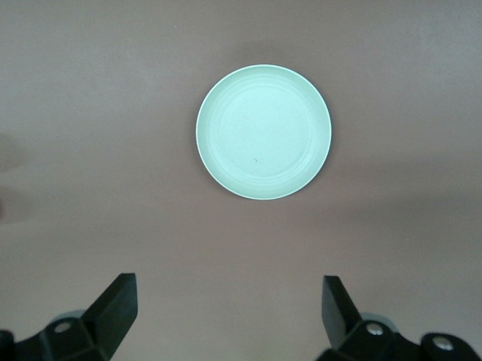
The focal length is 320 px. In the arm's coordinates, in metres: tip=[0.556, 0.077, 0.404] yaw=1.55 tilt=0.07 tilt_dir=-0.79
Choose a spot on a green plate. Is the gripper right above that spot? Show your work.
Green plate: pixel (264, 121)
Going straight down, the gripper lands at: (256, 162)
Offset right in the image ≈ 0.015 m
Offset up in the image ≈ 0.072 m
Image right, in the arm's axes = (cos(yaw), sin(yaw)) = (cos(1.55), sin(1.55)) = (0.021, 1.000)
Image up, in the arm's axes = (-sin(yaw), cos(yaw)) = (-1.000, 0.021)
Move = offset right × image right + offset up × image up = 0.015 × (0.021, 1.000) + 0.072 × (-1.000, 0.021) = (-0.072, 0.017) m
New position = tip + move = (0.556, 0.077) + (-0.072, 0.017) = (0.484, 0.094) m
Distance to move = √((-0.072)² + 0.017²) = 0.074 m
Lined up (within 0.02 m)? 0.074 ≥ 0.02, so no
